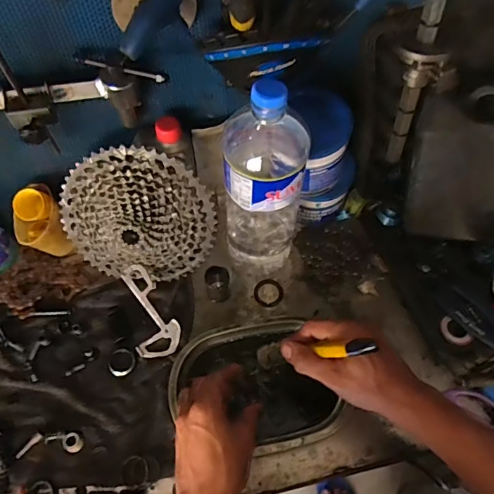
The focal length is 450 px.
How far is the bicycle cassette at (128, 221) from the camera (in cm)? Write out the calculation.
Endpoints: (60, 213), (217, 213)
Physical span ≈ 19.8 cm
Span in the image = 217 - 60 = 157 px
Depth = focal length · physical span / span in the image = 450 · 19.8 / 157 = 56.8 cm
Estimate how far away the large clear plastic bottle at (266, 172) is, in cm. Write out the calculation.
Endpoints: (267, 77), (267, 268)
Physical span ≈ 22.4 cm
Span in the image = 268 - 77 = 191 px
Depth = focal length · physical span / span in the image = 450 · 22.4 / 191 = 52.8 cm
